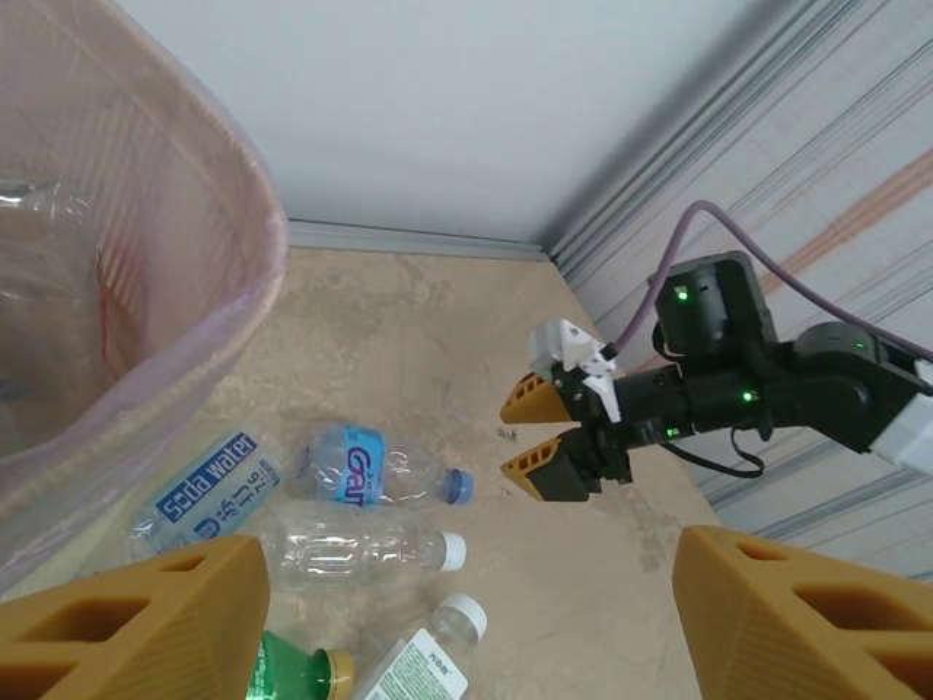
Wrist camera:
Question: From the wrist cam's point of view, where is the green bottle seen at (x=286, y=674) relative to the gripper's aim, horizontally and vertically (mm)? Digits only. Positive means right and down.
Answer: [-104, 247]

Question: What's the remaining forward stroke to the green bottle seen at (x=286, y=674) (mm)? Digits only.
Answer: 143

